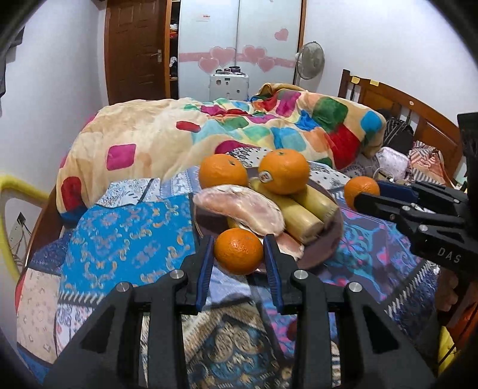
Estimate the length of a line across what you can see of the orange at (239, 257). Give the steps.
True span ~ 3.1 cm
Endpoints: (239, 227), (239, 275)
Apparent span = 275 - 227 = 48 px
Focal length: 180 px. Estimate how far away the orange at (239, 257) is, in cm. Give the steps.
Depth = focal length * true span / apparent span = 180 * 3.1 / 48 = 11.6 cm
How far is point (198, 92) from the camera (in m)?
1.732
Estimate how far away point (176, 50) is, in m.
1.388
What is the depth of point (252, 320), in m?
0.139
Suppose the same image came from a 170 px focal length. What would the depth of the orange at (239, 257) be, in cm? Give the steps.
Depth = focal length * true span / apparent span = 170 * 3.1 / 48 = 11.0 cm
